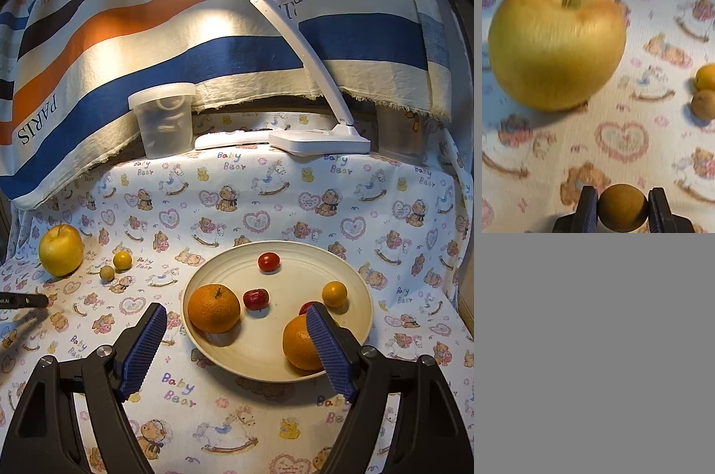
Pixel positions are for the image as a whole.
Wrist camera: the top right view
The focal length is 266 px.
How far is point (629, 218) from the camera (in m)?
0.110
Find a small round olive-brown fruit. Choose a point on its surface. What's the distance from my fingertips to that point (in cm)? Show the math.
Where the fingertips would meet: at (619, 195), depth ≈ 13.1 cm
Small round olive-brown fruit: at (622, 208), depth ≈ 11.0 cm
Ahead = object depth - fingertip depth = 11.0 - 13.1 = -2.1 cm
Right of the fingertips ≈ 0.2 cm
Down from the fingertips ≈ 0.0 cm
Distance = sqrt(ahead^2 + right^2 + down^2) = sqrt((-2.1)^2 + 0.2^2 + 0.0^2) = 2.1 cm
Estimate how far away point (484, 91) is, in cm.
17.3
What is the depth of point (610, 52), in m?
0.145
